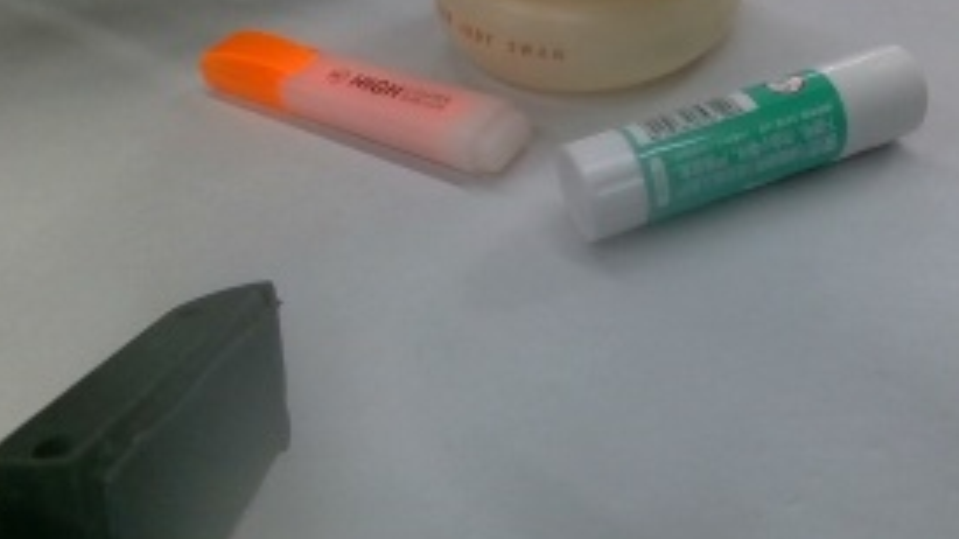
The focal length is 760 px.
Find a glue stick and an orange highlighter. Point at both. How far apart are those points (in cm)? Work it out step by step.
Glue stick: pixel (687, 159), depth ≈ 18.2 cm
Orange highlighter: pixel (446, 124), depth ≈ 21.2 cm
Offset across the image ≈ 6.4 cm
Depth offset = 21.2 - 18.2 = 3.0 cm
Distance = √(offset across the image² + depth offset²) = √(6.4² + 3.0²) = 7.1 cm
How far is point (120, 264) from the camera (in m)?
0.204
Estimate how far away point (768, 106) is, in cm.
18.7
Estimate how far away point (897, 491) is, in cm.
14.2
